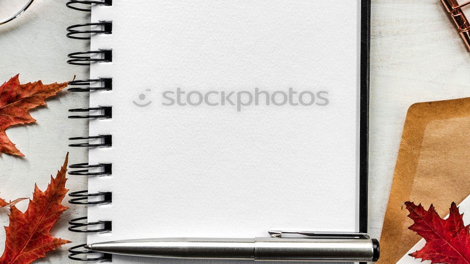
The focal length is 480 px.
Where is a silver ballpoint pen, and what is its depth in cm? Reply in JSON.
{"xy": [254, 246], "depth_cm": 21.9}
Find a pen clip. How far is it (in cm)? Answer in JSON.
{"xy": [318, 234], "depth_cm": 22.4}
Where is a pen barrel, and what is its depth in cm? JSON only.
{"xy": [316, 249], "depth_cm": 21.8}
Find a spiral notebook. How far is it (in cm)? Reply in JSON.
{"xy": [223, 101], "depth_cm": 23.0}
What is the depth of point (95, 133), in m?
0.230
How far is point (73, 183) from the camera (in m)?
0.237
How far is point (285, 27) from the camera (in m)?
0.231
